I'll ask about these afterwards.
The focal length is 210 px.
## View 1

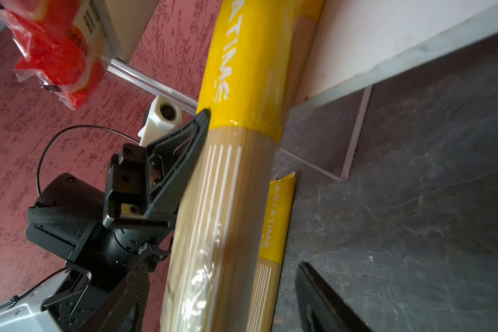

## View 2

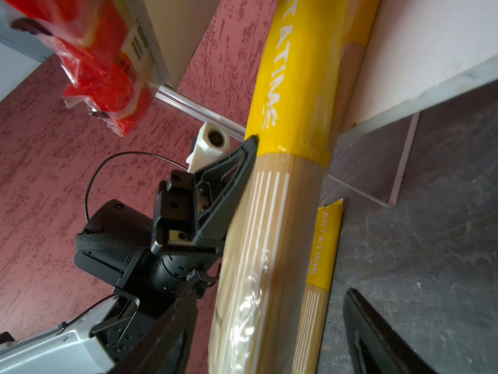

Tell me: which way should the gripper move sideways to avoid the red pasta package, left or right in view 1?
right

